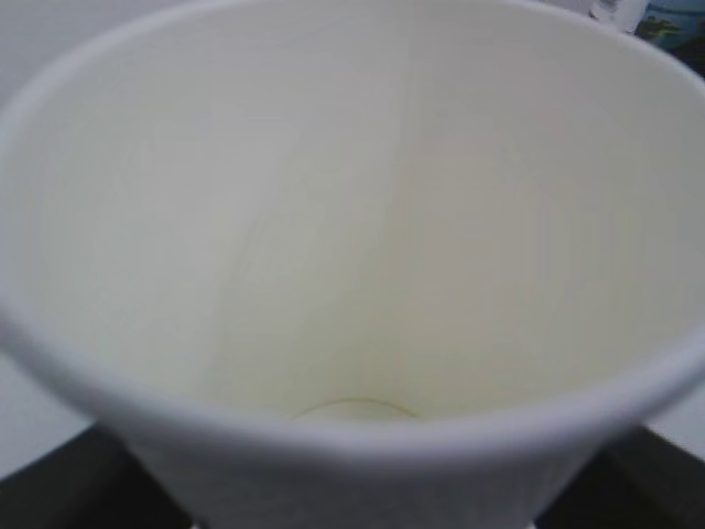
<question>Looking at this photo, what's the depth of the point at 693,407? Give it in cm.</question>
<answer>26.4 cm</answer>
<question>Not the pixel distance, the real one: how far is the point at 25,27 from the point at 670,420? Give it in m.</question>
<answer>0.504 m</answer>
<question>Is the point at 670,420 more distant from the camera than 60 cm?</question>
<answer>nope</answer>
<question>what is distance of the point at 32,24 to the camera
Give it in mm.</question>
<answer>427 mm</answer>
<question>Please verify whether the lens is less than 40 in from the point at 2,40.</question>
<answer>yep</answer>
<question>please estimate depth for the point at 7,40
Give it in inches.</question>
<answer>16.5 in</answer>
